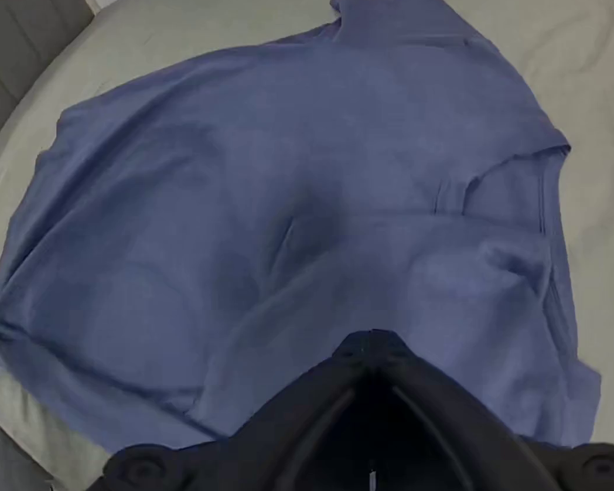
The distance from the camera to pixel column 476, row 146 comes out to 219 mm.
The straight-line distance between pixel column 476, row 146 and pixel column 576, row 159 is 90 mm.
Looking at pixel column 576, row 159 and pixel column 602, row 286, what sits nearer the lens is pixel column 602, row 286.
